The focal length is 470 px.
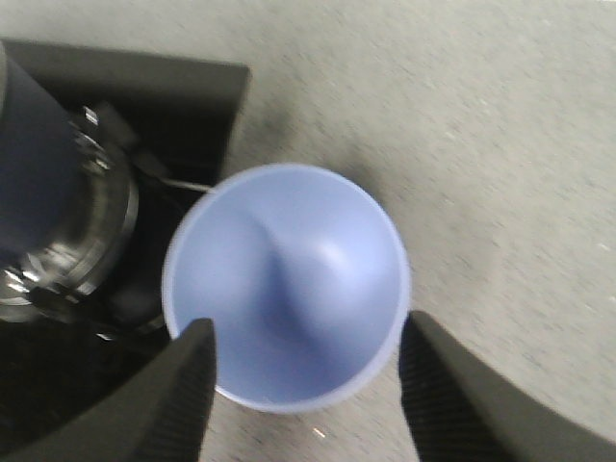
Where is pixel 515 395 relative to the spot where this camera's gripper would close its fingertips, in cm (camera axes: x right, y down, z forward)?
(3.3, -0.3, -3.9)

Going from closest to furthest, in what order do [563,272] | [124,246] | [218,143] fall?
[563,272] → [124,246] → [218,143]

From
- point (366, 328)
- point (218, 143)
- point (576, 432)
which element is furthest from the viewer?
point (218, 143)

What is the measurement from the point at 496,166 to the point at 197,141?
0.811 feet

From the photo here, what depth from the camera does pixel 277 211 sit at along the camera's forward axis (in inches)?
13.46

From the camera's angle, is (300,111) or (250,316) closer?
(250,316)

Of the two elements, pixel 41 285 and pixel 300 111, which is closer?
pixel 41 285

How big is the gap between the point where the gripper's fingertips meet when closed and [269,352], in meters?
0.21

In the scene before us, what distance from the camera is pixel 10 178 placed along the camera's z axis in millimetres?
274

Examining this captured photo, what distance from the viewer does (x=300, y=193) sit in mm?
326

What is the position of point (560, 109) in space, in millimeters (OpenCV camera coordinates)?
(199, -89, 380)

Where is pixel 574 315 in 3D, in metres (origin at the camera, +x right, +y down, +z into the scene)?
(0.179, 0.064, 0.325)

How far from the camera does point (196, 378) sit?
9.5 cm

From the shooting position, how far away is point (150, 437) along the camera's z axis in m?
0.07

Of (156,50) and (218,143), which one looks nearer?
(218,143)

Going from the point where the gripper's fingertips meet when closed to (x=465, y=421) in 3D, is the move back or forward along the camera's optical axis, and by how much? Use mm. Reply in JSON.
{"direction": "back", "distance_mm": 41}

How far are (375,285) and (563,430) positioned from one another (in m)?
0.25

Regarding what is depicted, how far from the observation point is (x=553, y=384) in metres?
0.31

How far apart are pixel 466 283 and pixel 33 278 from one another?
309 millimetres

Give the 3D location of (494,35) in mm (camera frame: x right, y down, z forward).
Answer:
(158, -161, 412)

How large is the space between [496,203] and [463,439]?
0.31m

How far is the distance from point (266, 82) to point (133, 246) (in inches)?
7.24

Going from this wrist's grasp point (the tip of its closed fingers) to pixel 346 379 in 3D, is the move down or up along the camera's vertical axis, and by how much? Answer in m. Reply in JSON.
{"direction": "down", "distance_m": 0.057}

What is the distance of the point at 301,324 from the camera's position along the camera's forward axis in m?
0.34

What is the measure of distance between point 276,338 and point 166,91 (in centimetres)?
24.8

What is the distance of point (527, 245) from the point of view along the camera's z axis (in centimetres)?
34.5

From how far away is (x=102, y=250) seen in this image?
0.37 metres
